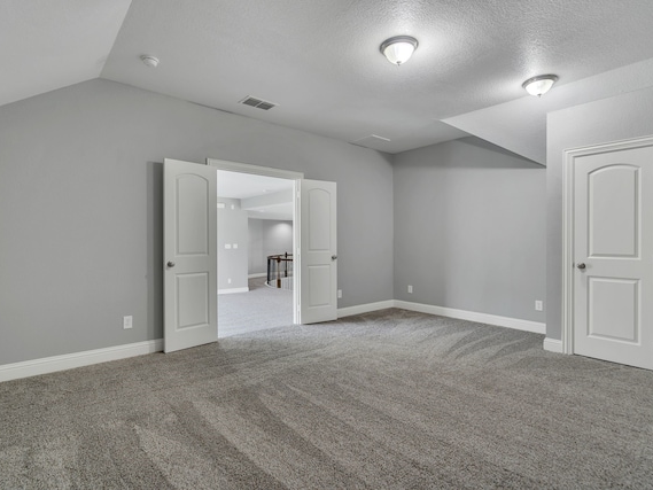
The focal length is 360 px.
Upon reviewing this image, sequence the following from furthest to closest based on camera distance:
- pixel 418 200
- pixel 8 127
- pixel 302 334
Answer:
1. pixel 418 200
2. pixel 302 334
3. pixel 8 127

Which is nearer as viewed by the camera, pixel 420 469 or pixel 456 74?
pixel 420 469

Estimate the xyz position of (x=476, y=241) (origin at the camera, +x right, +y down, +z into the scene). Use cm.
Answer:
(218, -5, 527)

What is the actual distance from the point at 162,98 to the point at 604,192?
4.54 metres

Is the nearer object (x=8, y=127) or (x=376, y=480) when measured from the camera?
(x=376, y=480)

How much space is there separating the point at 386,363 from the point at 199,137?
3.17m

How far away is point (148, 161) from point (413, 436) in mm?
3462

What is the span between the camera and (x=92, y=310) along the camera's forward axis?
334 centimetres

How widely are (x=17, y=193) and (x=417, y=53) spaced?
3.52 metres

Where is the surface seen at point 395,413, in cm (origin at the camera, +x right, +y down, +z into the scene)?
(46, 114, 243)

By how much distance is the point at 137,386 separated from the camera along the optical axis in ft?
9.35

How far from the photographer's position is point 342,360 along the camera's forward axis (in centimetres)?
351

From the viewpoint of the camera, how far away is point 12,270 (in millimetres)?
2953

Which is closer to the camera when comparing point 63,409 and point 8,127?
point 63,409

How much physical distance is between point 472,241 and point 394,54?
3348 mm

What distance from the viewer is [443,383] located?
2.96m

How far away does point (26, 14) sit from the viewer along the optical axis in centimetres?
194

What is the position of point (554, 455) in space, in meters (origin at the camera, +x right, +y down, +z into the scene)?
(1.24, 1.14, 1.99)

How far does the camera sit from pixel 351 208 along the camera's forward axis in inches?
226

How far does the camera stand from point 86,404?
2.53 meters

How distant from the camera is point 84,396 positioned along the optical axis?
2.65 metres

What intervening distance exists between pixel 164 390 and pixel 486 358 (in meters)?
2.97

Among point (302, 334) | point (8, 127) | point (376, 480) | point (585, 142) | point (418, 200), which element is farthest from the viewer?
point (418, 200)
